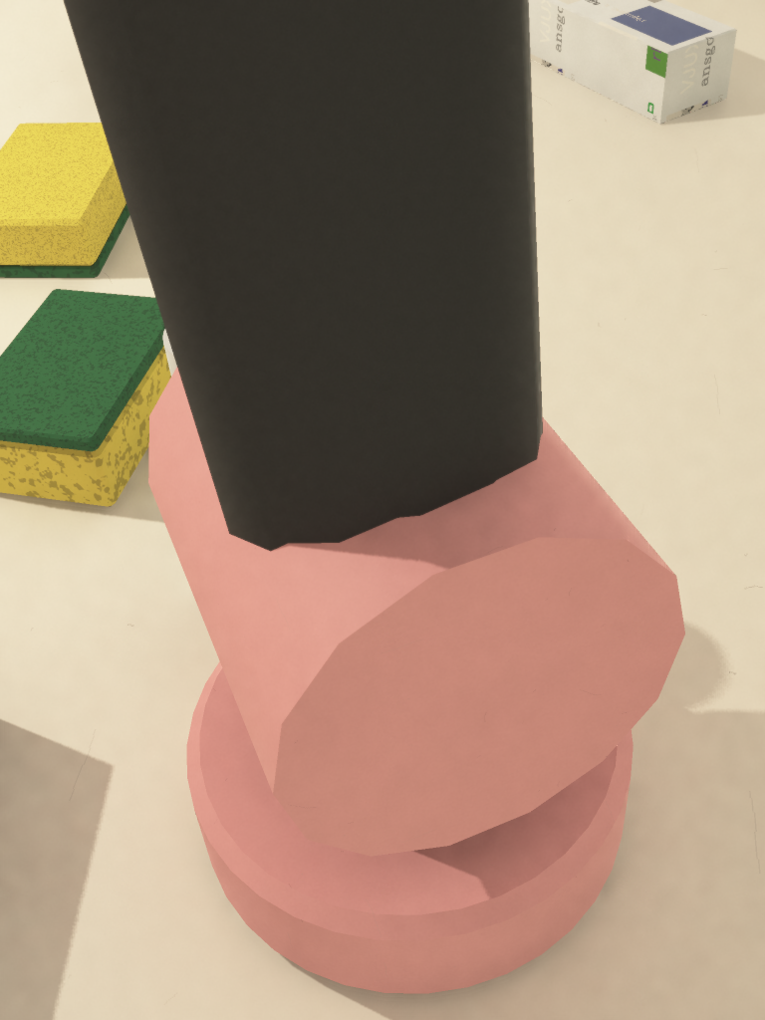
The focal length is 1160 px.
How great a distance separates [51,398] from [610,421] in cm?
20.3

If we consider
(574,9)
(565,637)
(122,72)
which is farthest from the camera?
(574,9)

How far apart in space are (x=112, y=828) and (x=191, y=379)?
170 mm

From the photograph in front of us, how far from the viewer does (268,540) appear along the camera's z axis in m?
0.212

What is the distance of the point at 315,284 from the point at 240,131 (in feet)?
0.081

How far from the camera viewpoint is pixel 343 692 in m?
0.201

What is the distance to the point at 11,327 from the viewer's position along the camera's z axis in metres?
0.503

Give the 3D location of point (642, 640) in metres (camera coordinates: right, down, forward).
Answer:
(0.051, 0.026, 0.228)

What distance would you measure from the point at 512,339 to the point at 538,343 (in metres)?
0.022

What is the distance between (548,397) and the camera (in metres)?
0.445

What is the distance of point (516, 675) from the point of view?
219 mm

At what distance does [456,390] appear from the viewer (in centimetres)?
18.7

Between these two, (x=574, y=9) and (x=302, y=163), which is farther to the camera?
(x=574, y=9)

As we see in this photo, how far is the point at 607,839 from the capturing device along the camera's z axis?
0.275m

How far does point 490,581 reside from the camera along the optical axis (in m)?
0.198

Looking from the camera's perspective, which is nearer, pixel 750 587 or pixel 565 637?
pixel 565 637

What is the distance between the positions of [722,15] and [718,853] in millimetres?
571

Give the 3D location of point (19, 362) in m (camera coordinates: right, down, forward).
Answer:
(-0.134, -0.054, 0.427)

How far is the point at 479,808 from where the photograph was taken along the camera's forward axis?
0.802 feet

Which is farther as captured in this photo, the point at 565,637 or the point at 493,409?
the point at 565,637

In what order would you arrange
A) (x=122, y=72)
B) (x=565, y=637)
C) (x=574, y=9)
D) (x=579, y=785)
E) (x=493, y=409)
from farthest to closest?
(x=574, y=9)
(x=579, y=785)
(x=565, y=637)
(x=493, y=409)
(x=122, y=72)

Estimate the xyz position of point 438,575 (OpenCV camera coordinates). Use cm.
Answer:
(0.9, 1.1, 19.1)

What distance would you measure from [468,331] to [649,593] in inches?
2.69
